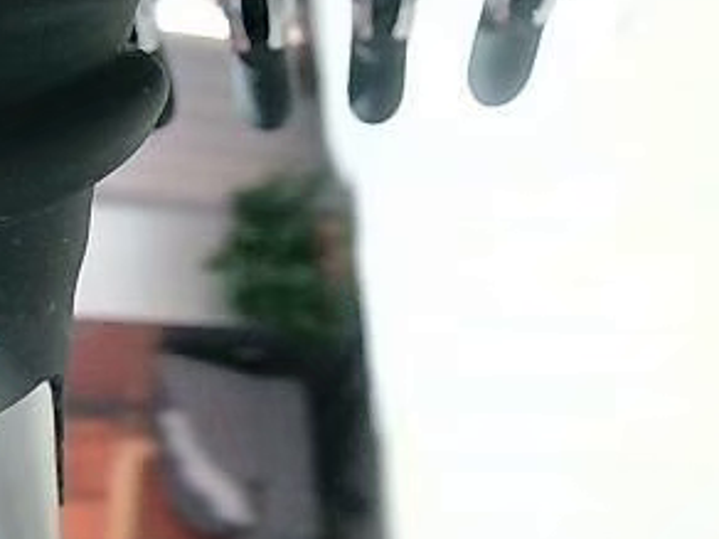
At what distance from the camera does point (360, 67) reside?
178 mm

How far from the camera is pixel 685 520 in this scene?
540 millimetres

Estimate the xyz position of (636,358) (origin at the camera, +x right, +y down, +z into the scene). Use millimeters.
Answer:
(191, 63, 564)

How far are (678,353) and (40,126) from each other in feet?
1.740

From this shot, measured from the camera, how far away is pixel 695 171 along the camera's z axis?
0.522m

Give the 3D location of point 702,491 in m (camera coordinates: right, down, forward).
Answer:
(0.219, 0.144, 0.522)

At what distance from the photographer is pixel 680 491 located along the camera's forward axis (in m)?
0.536

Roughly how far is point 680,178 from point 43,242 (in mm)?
529

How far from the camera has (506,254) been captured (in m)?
0.727

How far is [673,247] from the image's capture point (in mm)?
535

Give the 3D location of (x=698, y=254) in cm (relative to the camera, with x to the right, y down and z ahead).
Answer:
(21.0, -0.8, 51.8)

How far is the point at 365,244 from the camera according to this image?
1.085 m

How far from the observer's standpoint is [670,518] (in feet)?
1.804

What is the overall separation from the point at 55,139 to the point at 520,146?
0.683 metres

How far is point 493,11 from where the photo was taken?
0.165m

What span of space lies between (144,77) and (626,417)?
564mm
